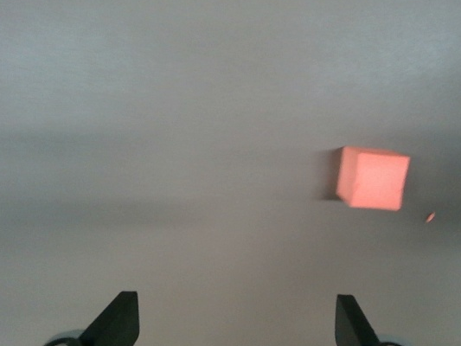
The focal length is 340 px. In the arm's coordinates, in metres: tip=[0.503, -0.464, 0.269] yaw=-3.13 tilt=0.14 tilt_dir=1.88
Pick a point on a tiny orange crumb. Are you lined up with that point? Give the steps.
Tiny orange crumb: pixel (429, 217)
Where the gripper would land: (241, 188)
Gap right in the image ~ 0.251 m
Gap up in the image ~ -0.047 m
Image right, in the arm's axes = (cos(yaw), sin(yaw)) = (cos(-3.13), sin(-3.13)) = (-1.000, -0.012)
Image up, in the arm's axes = (-sin(yaw), cos(yaw)) = (0.012, -1.000)
Move = gap right * image right + gap up * image up = 0.251 * (-1.000, -0.012) + (-0.047) * (0.012, -1.000) = (-0.252, 0.044) m
Target = tip + move = (0.503, -0.464) + (-0.252, 0.044) = (0.251, -0.420) m
Length of the move = sqrt((-0.252)**2 + 0.044**2) = 0.256 m
Lined up (within 0.02 m)? 0.256 >= 0.02, so no
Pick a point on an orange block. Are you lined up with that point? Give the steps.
Orange block: pixel (374, 178)
Where the gripper would land: (241, 188)
Gap right in the image ~ 0.148 m
Gap up in the image ~ 0.021 m
Image right, in the arm's axes = (cos(yaw), sin(yaw)) = (cos(-3.13), sin(-3.13)) = (-1.000, -0.012)
Image up, in the arm's axes = (-sin(yaw), cos(yaw)) = (0.012, -1.000)
Move = gap right * image right + gap up * image up = 0.148 * (-1.000, -0.012) + 0.021 * (0.012, -1.000) = (-0.148, -0.023) m
Target = tip + move = (0.503, -0.464) + (-0.148, -0.023) = (0.355, -0.487) m
Length of the move = sqrt((-0.148)**2 + (-0.023)**2) = 0.150 m
Lined up (within 0.02 m)? 0.150 >= 0.02, so no
